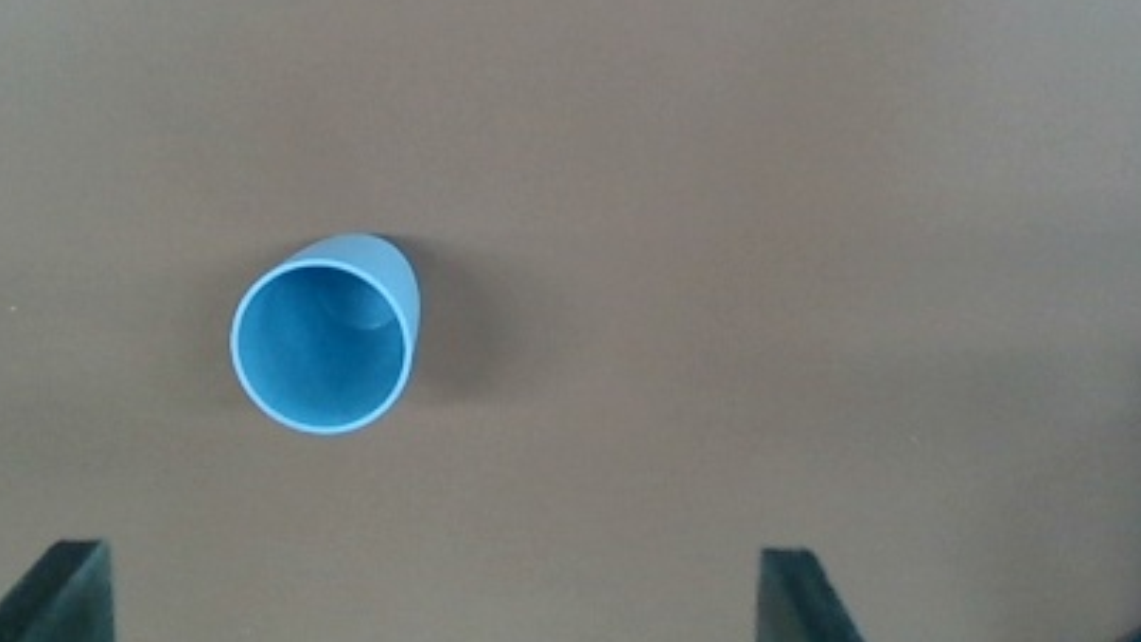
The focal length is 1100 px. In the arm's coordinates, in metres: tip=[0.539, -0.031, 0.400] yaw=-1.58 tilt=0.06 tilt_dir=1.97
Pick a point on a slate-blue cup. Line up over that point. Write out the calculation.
Slate-blue cup: pixel (327, 336)
Where the gripper would land: (532, 181)
Gap right in the image ≈ -0.103 m
Gap up in the image ≈ -0.073 m
Image right, in the arm's axes = (cos(yaw), sin(yaw)) = (cos(-1.58), sin(-1.58)) = (-0.009, -1.000)
Image up, in the arm's axes = (-sin(yaw), cos(yaw)) = (1.000, -0.009)
Move = gap right × image right + gap up × image up = -0.103 × (-0.009, -1.000) + (-0.073) × (1.000, -0.009) = (-0.072, 0.104) m
Target = tip + move = (0.539, -0.031) + (-0.072, 0.104) = (0.467, 0.073) m
Length of the move = √((-0.072)² + 0.104²) = 0.126 m
Lined up to begin with (within 0.02 m)? 0.126 ≥ 0.02, so no
